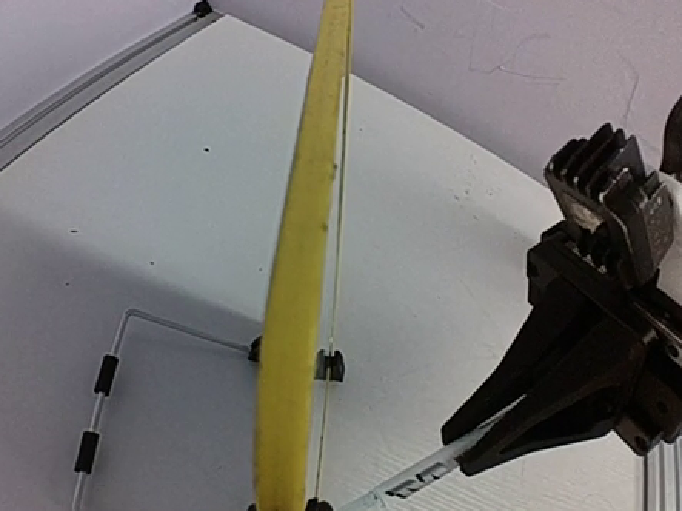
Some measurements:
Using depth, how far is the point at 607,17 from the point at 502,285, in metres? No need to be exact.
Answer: My estimate is 0.39 metres.
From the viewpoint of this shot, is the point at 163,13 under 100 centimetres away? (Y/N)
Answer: Y.
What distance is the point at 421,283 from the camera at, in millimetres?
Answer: 511 millimetres.
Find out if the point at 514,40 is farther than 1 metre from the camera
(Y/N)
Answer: N.
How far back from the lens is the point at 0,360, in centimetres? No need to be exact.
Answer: Looks like 31 centimetres.
